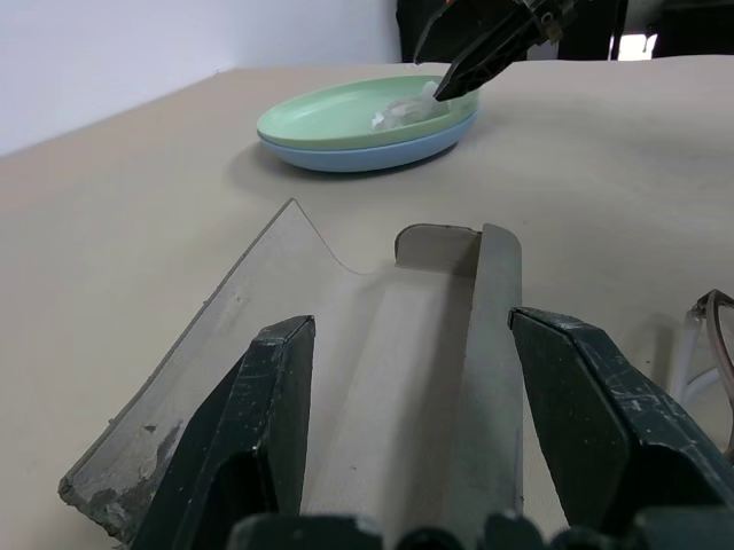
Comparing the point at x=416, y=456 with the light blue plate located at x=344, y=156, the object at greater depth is the light blue plate located at x=344, y=156.
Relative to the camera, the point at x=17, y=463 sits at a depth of 16.6 cm.
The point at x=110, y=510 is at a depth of 10.8 cm.
